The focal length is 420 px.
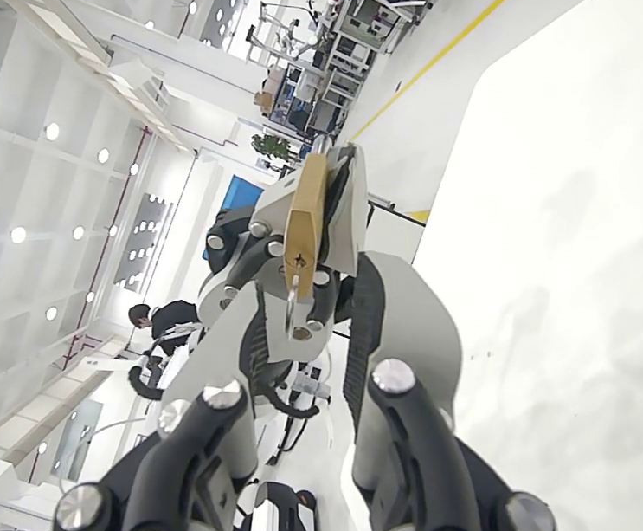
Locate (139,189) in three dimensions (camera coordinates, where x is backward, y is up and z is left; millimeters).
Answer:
(-6497, 1254, 2882)

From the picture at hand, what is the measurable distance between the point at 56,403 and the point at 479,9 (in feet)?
22.092

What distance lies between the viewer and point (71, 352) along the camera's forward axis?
6344 millimetres

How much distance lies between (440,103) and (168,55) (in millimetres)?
3978

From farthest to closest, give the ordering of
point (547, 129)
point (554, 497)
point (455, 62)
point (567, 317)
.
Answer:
point (455, 62) > point (547, 129) > point (567, 317) > point (554, 497)

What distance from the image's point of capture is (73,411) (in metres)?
5.818

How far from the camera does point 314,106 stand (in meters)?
6.279

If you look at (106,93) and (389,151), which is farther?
(106,93)

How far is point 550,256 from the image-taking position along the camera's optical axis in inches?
12.86

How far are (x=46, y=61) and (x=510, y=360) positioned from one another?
5.795 metres

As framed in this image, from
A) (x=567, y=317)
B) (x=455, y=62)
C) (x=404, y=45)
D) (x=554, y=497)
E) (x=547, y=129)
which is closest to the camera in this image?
(x=554, y=497)

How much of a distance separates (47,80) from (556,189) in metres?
5.784

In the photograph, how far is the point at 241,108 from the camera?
566.3cm

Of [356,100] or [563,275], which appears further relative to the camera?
[356,100]

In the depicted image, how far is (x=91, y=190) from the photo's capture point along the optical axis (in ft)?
19.879

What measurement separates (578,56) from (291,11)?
7308 mm

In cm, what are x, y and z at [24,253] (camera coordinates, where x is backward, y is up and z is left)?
(-494.4, 17.7, 379.2)

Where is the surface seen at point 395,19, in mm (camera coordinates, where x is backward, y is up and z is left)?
(-5026, 2920, -912)

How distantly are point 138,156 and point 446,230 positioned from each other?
6969mm

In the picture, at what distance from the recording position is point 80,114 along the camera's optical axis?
5.370 m

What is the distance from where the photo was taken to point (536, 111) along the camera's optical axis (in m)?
0.410

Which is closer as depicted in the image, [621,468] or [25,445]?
[621,468]

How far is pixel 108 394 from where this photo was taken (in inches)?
241.45
